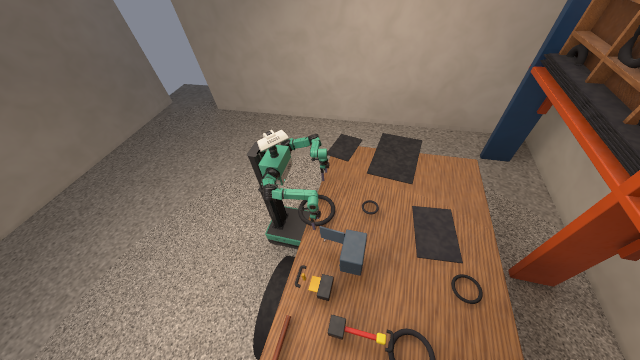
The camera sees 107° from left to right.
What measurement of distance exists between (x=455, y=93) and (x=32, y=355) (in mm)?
5506

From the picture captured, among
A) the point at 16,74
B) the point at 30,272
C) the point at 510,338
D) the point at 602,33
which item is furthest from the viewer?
the point at 16,74

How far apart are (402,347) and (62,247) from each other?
392.5 centimetres

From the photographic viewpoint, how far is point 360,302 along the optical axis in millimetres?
1518

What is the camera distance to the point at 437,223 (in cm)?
183.8

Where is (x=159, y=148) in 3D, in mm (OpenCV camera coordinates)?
(-2757, -541, 4091)

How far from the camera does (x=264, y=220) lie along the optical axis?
2.94 metres

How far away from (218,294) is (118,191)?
240.8 centimetres

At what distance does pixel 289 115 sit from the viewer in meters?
4.48

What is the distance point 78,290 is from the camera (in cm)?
252.7

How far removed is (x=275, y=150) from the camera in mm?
1793

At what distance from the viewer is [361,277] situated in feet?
5.32

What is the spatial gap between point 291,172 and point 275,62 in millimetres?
1812

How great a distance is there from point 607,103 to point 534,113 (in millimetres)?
1203

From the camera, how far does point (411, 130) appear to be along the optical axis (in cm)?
391.0

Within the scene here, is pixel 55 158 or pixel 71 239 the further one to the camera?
pixel 55 158

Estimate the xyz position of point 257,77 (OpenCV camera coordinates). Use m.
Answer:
(-1.068, -1.752, 4.070)

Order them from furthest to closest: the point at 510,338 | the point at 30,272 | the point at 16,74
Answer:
the point at 16,74 → the point at 30,272 → the point at 510,338

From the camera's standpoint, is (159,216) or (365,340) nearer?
(365,340)

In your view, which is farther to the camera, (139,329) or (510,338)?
(139,329)

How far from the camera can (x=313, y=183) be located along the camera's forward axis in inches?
129.65

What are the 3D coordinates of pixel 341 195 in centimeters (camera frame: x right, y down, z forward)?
(19.0, 13.7, 210.5)

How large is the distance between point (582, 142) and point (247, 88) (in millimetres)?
4324
